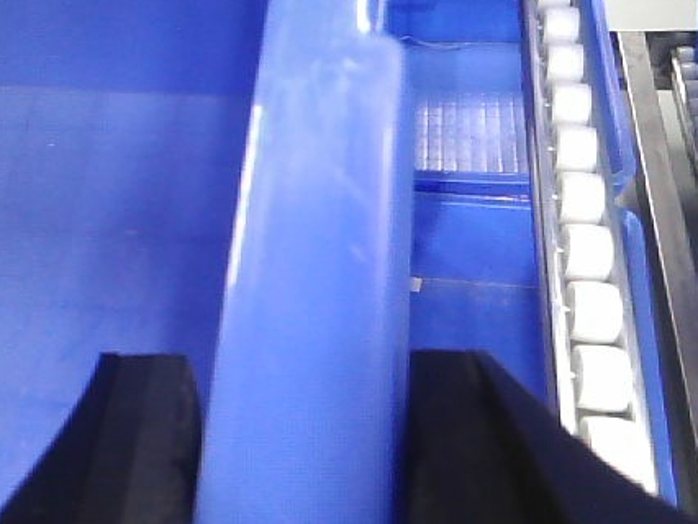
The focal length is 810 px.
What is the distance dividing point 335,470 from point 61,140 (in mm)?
251

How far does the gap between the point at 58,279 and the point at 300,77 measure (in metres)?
0.200

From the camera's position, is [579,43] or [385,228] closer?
[385,228]

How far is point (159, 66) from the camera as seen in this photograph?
299 mm

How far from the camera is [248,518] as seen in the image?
91mm

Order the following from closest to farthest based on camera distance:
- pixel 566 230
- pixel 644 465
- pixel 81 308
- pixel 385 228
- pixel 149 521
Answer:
1. pixel 149 521
2. pixel 385 228
3. pixel 81 308
4. pixel 644 465
5. pixel 566 230

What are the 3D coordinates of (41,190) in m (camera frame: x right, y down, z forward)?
(-0.117, -0.027, 0.300)

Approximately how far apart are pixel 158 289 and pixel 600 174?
0.295m

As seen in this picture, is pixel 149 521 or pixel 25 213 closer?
pixel 149 521

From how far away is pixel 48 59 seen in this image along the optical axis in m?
0.299

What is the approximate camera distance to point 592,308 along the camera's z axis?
42.1 cm

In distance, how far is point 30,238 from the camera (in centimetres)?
29.2

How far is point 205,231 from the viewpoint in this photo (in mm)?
294

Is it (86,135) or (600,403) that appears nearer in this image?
(86,135)

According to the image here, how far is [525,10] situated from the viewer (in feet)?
1.841

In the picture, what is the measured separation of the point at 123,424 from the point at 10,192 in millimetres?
234

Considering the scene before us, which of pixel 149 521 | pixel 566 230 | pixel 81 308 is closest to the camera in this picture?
pixel 149 521

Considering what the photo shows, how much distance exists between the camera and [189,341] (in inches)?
10.87

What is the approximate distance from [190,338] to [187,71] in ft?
0.337

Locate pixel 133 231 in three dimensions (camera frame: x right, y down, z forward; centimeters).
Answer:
(-7.9, -1.1, 29.4)

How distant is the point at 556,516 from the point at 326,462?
27 mm

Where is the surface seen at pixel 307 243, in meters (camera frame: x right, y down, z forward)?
(-0.005, -0.002, 0.103)

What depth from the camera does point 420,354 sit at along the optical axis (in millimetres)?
111
